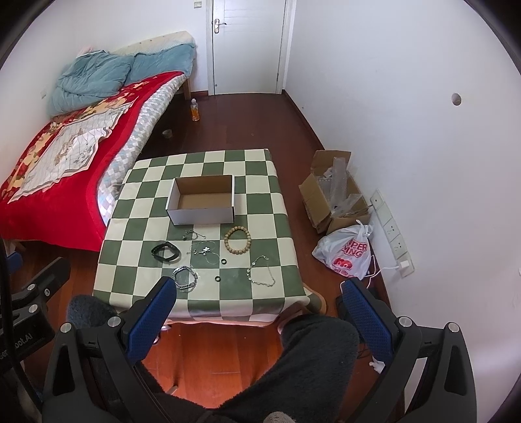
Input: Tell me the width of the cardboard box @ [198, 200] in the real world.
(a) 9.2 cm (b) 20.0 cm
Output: (b)
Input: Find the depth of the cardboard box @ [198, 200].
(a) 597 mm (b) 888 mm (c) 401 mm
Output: (a)
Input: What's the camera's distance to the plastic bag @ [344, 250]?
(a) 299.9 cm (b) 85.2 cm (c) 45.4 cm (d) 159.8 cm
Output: (b)
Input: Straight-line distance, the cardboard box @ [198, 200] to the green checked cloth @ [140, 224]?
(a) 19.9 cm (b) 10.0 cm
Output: (a)
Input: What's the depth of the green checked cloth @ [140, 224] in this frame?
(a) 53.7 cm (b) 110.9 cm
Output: (a)
